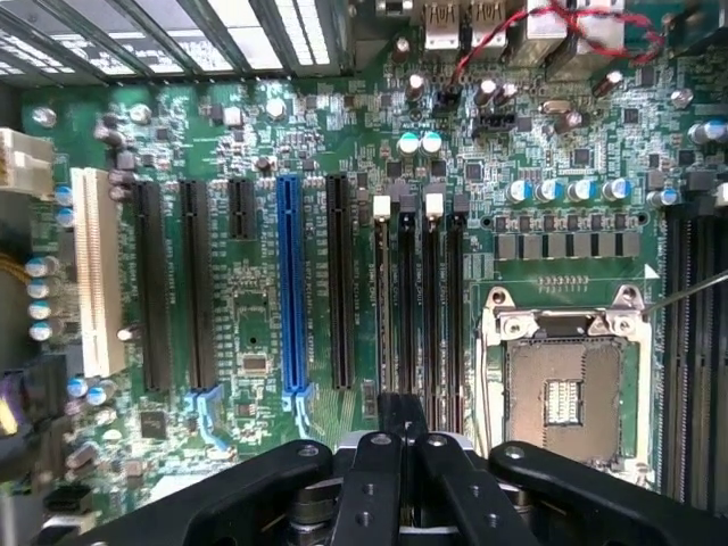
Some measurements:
**Question:** Of the point at (40, 54) and the point at (77, 447), which has the smaller depth? Return JSON.
**Answer:** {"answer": "point at (40, 54)"}

**Question:** Estimate depth: the point at (282, 190). I need it in cm. Roughly is fine. Return JSON.
**Answer:** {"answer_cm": 18}

**Question:** Give an estimate of the distance between the point at (440, 347) and the point at (312, 118). I need it in cm. Roughly is fine. Return JSON.
**Answer:** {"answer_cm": 11}

**Question:** What's the 3D distance the point at (40, 54) to the point at (519, 198) (cm)? Roughly is fine. Return JSON.
**Answer:** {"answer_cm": 19}

**Question:** Quick one: depth of the point at (440, 347) (cm)? Roughly is fine. Return JSON.
**Answer:** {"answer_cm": 19}

**Question:** Compute the norm of the vector from the point at (282, 190) to the point at (77, 447). I need it in cm. Roughly is fine. Return JSON.
**Answer:** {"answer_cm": 15}

**Question:** Can you tell how far the point at (312, 118) is from the camera (cm)? Roughly is fine. Return JSON.
**Answer:** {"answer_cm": 19}

**Question:** Range to the point at (243, 168) (cm)? Roughly is fine. Return JSON.
**Answer:** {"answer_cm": 19}

